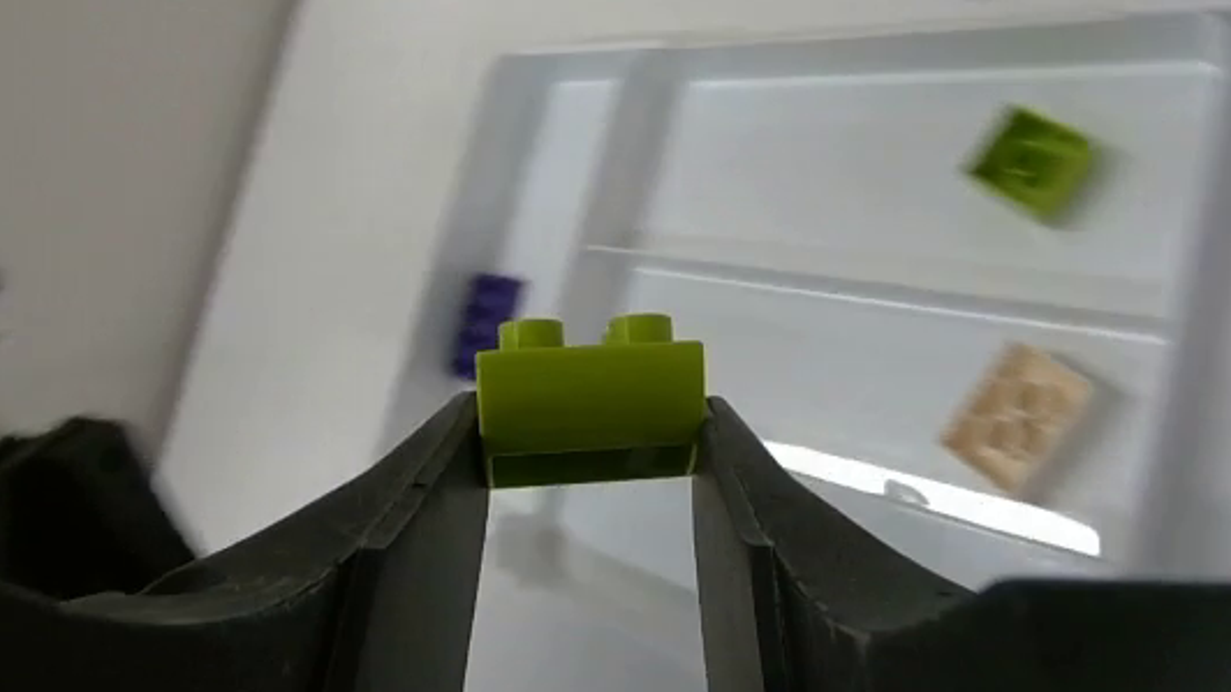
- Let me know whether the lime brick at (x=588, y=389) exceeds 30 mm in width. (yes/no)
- no
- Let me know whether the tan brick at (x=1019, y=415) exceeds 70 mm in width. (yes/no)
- no
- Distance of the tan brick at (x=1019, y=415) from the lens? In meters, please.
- 0.31 m
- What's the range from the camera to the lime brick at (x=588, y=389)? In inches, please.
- 5 in
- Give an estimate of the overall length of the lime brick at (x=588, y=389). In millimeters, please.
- 31 mm
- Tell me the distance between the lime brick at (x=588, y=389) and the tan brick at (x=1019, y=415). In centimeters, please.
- 23 cm
